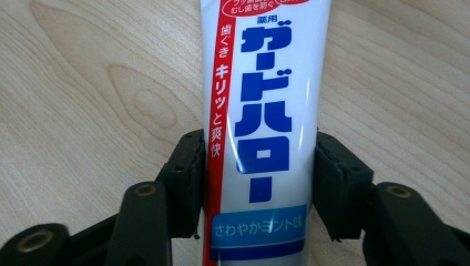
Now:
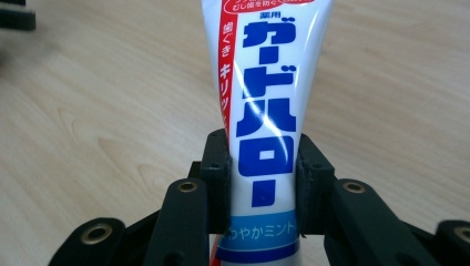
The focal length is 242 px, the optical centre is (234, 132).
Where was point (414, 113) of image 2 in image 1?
out of view
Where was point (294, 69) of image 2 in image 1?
moved
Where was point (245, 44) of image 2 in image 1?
moved
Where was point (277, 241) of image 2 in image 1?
moved
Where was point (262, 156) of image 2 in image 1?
moved
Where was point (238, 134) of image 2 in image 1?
moved
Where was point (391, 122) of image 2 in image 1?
out of view
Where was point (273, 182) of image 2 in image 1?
moved
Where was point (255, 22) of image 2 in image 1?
moved
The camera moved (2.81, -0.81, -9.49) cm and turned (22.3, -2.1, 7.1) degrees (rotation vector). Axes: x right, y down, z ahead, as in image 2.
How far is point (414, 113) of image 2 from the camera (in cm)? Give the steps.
Match in image 1: out of view, so can't triangulate
Depth ≈ 21.0 cm
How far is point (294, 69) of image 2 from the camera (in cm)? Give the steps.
Match in image 1: it moved, so can't triangulate
Depth ≈ 8.6 cm
